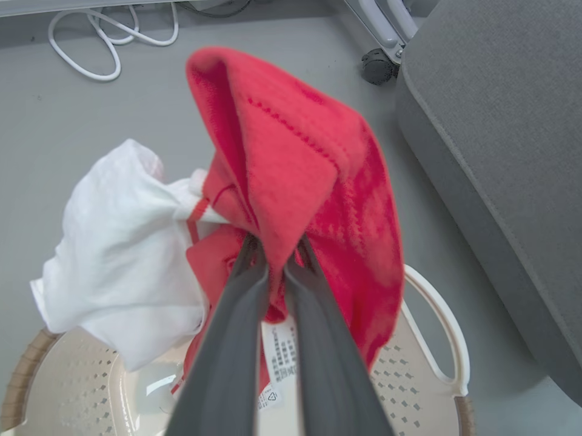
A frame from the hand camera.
- Figure out the depth difference between the spot at pixel (467,184) and the closer spot at pixel (558,199)
[centimeters]
- about 9.2 cm
- Figure out the depth difference between the spot at pixel (441,346) and the closer spot at pixel (539,63)
[centimeters]
- about 12.8 cm
- Estimate the camera's range to the spot at pixel (174,152). [centimeters]
- about 41.0 cm
- How far is the spot at pixel (56,124) from where the picture was taken (centimeters)?
- about 37.7 cm
- Depth estimate for the spot at pixel (526,381), please. [centimeters]
- about 41.7 cm
- Estimate the real-world distance between the spot at pixel (526,381) and the spot at pixel (558,199). [centimeters]
- about 28.7 cm
- Straight-line distance, the spot at pixel (174,152) to the spot at pixel (56,124) (centimeters)?
- about 15.9 cm
